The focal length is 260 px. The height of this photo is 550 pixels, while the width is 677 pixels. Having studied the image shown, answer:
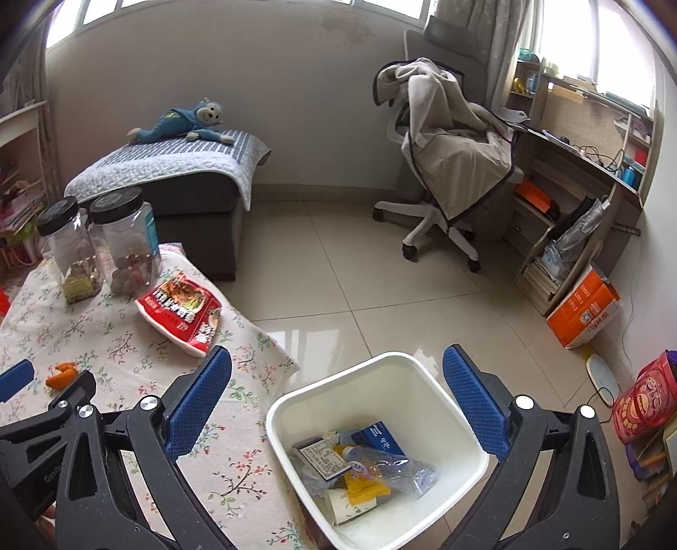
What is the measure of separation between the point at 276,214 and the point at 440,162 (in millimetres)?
739

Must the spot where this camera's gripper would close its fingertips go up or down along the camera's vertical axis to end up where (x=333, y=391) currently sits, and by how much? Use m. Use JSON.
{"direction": "down", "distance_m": 0.108}

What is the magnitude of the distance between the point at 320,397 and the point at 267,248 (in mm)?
725

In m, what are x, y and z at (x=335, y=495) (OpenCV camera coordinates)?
(-0.006, 0.370, 0.328)

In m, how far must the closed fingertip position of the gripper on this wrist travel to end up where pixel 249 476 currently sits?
0.197

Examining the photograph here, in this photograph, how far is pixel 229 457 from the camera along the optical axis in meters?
0.203

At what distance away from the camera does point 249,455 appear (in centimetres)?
21.1

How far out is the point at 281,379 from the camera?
43.9 centimetres

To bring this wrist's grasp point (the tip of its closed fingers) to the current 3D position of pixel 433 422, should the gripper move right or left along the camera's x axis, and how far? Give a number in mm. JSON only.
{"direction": "right", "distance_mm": 136}

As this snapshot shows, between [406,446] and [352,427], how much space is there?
0.373 ft

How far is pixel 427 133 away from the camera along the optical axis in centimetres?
72.6

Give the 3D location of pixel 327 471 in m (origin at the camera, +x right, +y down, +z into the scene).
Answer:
(-0.018, 0.318, 0.339)

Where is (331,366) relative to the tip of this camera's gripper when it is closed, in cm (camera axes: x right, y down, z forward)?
(-1.8, 18.2, 48.5)

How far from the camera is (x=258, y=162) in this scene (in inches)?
38.01

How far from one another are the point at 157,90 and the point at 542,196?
1906mm

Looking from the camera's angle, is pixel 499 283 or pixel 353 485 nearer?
pixel 353 485

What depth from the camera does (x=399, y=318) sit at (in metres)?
0.776

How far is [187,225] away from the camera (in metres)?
0.588

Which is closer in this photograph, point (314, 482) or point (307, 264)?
point (314, 482)

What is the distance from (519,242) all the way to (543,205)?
1.218 feet

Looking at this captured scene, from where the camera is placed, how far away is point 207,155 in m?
0.532

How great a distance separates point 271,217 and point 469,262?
0.908 meters

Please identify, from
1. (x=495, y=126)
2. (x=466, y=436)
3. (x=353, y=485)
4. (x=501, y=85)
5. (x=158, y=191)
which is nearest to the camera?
(x=466, y=436)

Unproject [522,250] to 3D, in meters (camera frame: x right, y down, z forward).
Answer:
(1.130, -0.161, 1.313)

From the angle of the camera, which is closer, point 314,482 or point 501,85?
point 314,482

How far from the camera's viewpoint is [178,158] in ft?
1.654

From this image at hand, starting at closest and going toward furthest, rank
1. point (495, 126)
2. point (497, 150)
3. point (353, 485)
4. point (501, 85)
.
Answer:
point (353, 485) < point (497, 150) < point (495, 126) < point (501, 85)
